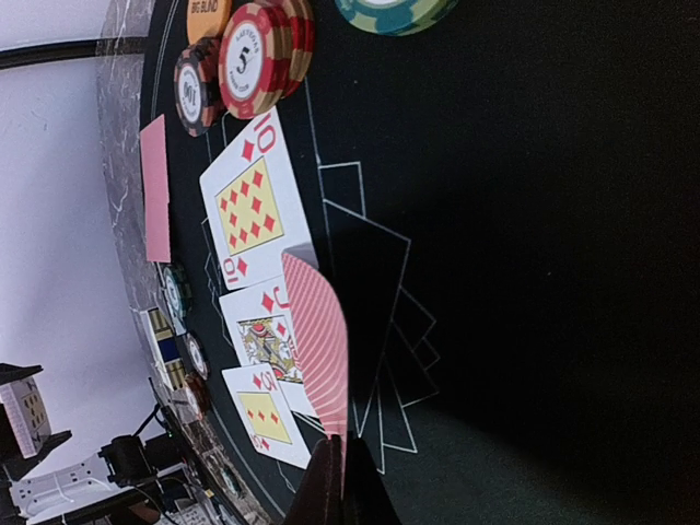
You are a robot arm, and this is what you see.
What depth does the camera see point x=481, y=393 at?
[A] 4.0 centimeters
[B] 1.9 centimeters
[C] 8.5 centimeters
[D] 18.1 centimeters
C
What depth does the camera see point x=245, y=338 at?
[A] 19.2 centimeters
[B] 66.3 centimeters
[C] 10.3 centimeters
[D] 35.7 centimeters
A
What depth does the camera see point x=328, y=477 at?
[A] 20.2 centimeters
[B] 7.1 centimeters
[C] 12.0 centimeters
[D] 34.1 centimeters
B
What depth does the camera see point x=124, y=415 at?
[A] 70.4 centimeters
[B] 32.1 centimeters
A
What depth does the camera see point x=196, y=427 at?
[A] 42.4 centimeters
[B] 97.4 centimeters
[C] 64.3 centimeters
A
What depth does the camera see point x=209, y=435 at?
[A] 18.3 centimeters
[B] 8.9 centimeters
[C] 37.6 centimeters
C
